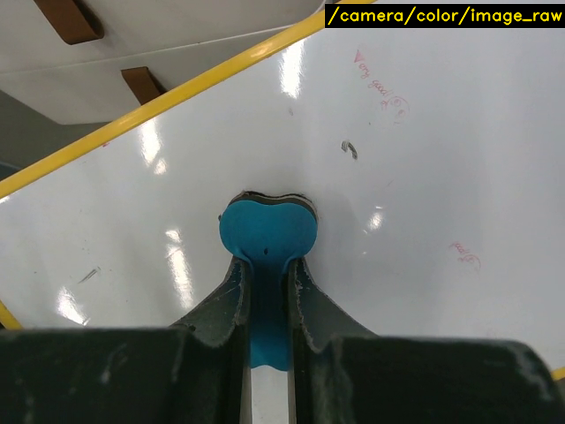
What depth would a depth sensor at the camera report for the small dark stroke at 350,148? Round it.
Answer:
15 cm.
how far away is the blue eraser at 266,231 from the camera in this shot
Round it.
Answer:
13 cm.
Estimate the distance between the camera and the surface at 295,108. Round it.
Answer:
14 cm.
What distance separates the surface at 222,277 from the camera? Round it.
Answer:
16 cm.
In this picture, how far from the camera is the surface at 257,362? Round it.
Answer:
13 cm.
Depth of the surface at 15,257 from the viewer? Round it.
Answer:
14 cm.
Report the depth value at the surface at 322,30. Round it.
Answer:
14 cm.
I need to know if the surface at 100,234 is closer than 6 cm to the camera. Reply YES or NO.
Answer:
NO.
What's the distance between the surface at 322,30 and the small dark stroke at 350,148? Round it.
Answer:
5 cm.
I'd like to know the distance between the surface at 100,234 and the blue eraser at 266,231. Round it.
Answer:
7 cm.
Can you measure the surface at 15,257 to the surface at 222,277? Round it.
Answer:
9 cm.
